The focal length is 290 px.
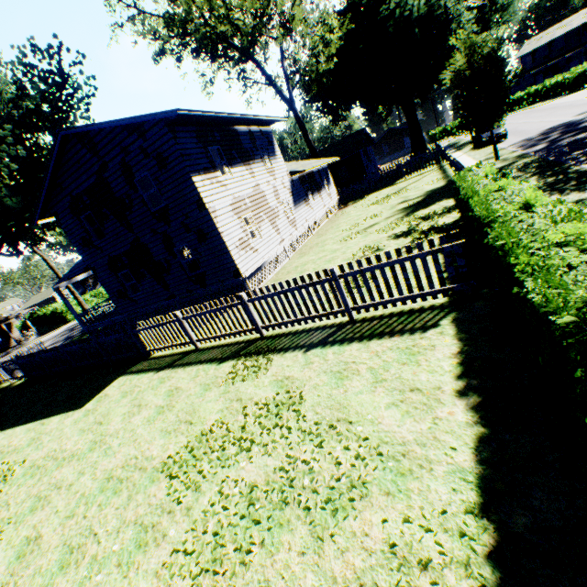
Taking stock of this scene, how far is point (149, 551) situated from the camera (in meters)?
4.41

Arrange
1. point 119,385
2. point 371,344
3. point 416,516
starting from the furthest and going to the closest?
point 119,385
point 371,344
point 416,516

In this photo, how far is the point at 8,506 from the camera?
23.0ft

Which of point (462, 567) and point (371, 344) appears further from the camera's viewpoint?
point (371, 344)

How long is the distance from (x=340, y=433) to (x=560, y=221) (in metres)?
4.78

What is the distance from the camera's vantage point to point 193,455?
5852mm

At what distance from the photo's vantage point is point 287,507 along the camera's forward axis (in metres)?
4.14

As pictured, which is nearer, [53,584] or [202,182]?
[53,584]

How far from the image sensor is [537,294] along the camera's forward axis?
349 cm

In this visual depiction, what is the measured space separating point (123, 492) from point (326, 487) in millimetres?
4321

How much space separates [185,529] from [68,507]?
3514 mm

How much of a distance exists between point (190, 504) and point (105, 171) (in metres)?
14.9

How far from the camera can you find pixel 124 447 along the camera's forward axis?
725 centimetres

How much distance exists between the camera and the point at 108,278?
1770cm

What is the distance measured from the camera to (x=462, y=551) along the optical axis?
2969 millimetres

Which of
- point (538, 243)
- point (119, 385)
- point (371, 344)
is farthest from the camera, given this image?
point (119, 385)

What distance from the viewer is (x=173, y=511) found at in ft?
16.1

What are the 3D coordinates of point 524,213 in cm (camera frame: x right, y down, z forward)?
(442, -154, 562)

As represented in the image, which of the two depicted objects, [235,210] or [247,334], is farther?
[235,210]

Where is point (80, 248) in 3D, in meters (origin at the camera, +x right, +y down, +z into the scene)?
(-12.59, -2.68, 17.33)

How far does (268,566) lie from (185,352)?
8764mm

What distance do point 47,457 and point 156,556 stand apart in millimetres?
6595

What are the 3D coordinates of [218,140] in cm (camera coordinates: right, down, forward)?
(-376, -768, 1476)
